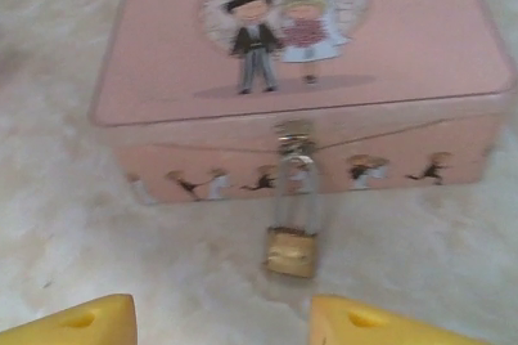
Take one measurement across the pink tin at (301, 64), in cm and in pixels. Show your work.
Physical size ≈ 24.1 cm
Opposite edges: (99, 78), (504, 50)
Size in pixels = √((504 − 99)² + (78 − 50)²) = 406 px
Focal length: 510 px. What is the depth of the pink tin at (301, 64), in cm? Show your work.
Distance = focal length × physical size / size in pixels = 510 × 24.1 / 406 = 30.3 cm
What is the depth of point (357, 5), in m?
0.33
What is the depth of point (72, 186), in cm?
38.3
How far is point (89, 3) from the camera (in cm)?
54.2
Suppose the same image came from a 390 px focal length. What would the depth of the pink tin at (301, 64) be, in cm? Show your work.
Distance = focal length × physical size / size in pixels = 390 × 24.1 / 406 = 23.2 cm
